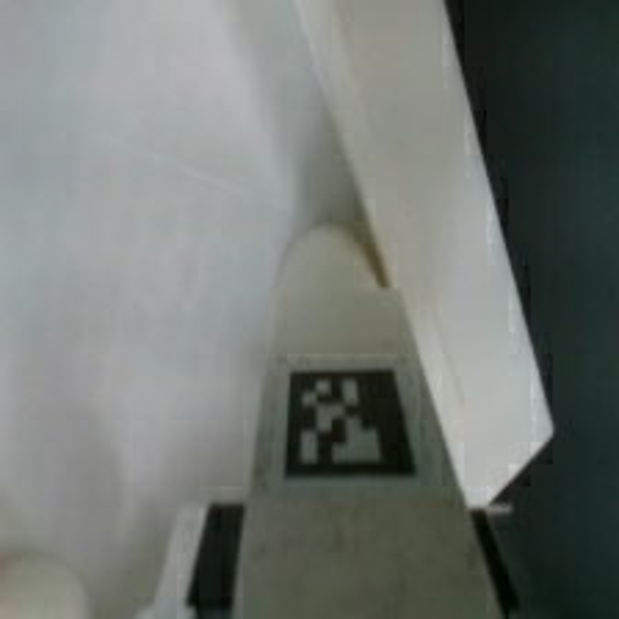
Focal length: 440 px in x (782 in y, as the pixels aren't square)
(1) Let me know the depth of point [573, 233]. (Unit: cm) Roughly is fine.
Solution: 15
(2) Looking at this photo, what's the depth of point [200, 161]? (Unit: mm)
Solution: 125
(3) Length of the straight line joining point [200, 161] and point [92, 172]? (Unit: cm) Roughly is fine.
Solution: 3
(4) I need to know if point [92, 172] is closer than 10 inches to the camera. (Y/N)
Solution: Y
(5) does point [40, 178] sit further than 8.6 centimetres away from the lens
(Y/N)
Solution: Y
